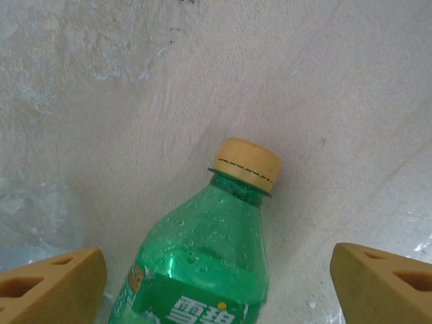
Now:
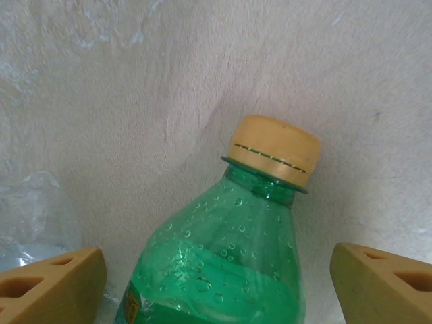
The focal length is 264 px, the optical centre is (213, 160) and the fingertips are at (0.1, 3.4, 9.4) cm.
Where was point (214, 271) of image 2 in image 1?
[201, 249]
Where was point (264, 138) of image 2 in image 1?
[239, 154]
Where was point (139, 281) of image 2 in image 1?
[143, 257]
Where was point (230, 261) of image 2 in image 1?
[213, 242]
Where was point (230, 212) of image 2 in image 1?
[214, 208]
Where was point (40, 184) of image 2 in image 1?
[56, 188]
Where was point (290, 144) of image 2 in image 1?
[258, 159]
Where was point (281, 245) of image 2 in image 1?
[251, 233]
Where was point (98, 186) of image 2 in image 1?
[102, 193]
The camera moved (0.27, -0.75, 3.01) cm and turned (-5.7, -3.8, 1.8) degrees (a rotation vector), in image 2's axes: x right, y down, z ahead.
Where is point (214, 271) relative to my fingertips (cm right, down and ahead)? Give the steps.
Same point in image 1: (201, 249)
Lens distortion: small
With the camera's turn undone = (201, 249) rotated by (5.7, 3.8, -1.8) degrees = (221, 221)
Disparity in y = 221 − 271 = -50 px
Pixels from centre = 221 − 160 = 61 px
Depth = (focal length × move down − pixels from centre × move ahead) ÷ disparity = (264 × (-0.75) − 61 × 3.01) ÷ (-50) = (-198 − 183.61) ÷ (-50) = -381.61 ÷ (-50) = 7.6 cm
Right of the camera = (x − centre x) × depth ÷ focal length = (214 − 213) × 7.6 ÷ 264 = 0.0 cm
Down from the camera = (y − centre y) × depth ÷ focal length = (271 − 160) × 7.6 ÷ 264 = 3.2 cm
Offset = (right, down, depth) − fingertips = (0.0, 3.2, 7.6) − (0.1, 3.4, 9.4) = (-0.1, -0.2, -1.8) cm
If I closed now, would that point be between the fingertips? yes
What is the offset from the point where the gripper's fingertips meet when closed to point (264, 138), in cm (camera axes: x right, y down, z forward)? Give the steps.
Same point in image 1: (239, 154)
Lens distortion: small
With the camera's turn undone = (239, 154) rotated by (5.7, 3.8, -1.8) degrees = (256, 126)
Disparity in y = 126 − 138 = -12 px
Pixels from centre = 126 − 160 = -34 px
Depth = (focal length × move down − pixels from centre × move ahead) ÷ disparity = (264 × (-0.75) − (-34) × 3.01) ÷ (-12) = (-198 − (-102.34)) ÷ (-12) = -95.66 ÷ (-12) = 8.0 cm
Right of the camera = (x − centre x) × depth ÷ focal length = (264 − 213) × 8.0 ÷ 264 = 1.5 cm
Down from the camera = (y − centre y) × depth ÷ focal length = (138 − 160) × 8.0 ÷ 264 = -0.7 cm
Offset = (right, down, depth) − fingertips = (1.5, -0.7, 8.0) − (0.1, 3.4, 9.4) = (1.4, -4.1, -1.4) cm
If I closed now, would that point be between the fingertips? no
